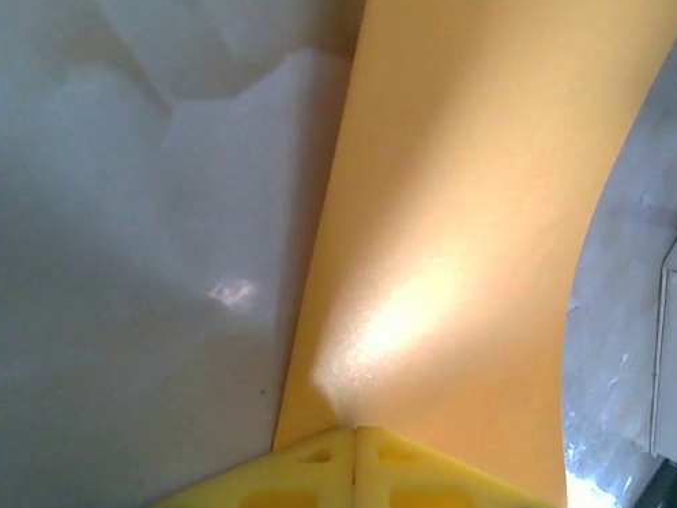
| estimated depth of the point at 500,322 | 0.122 metres. |
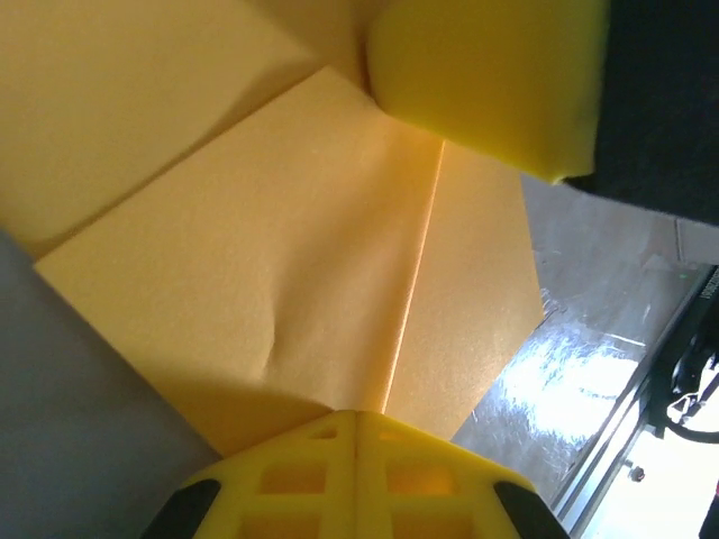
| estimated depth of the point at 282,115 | 0.069 metres. |
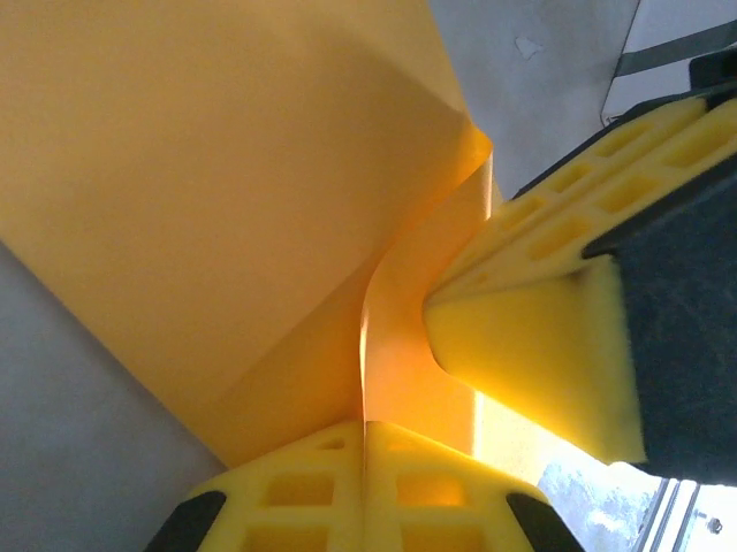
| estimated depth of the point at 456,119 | 0.114 metres. |
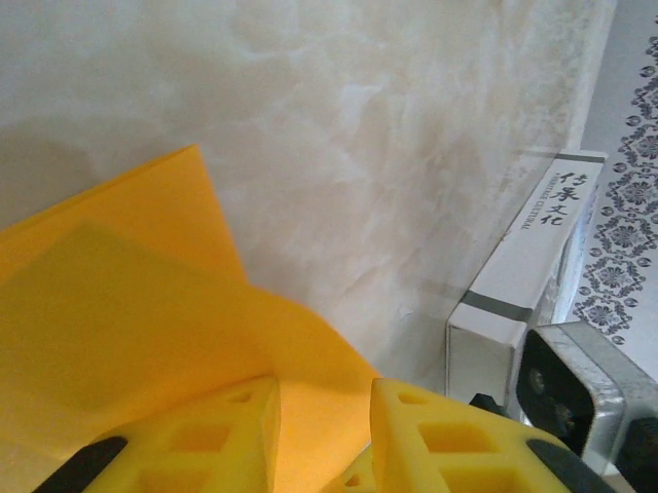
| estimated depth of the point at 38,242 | 0.063 metres. |
